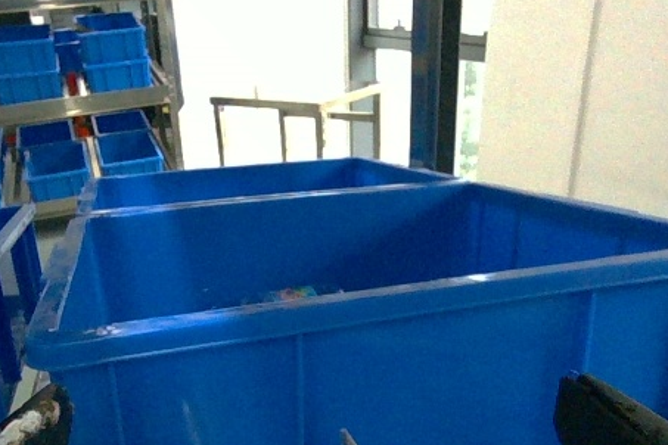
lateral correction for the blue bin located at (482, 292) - right
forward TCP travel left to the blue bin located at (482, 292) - 21.7 centimeters
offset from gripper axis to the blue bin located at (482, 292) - 11.9 centimeters right, then 11.9 centimeters down
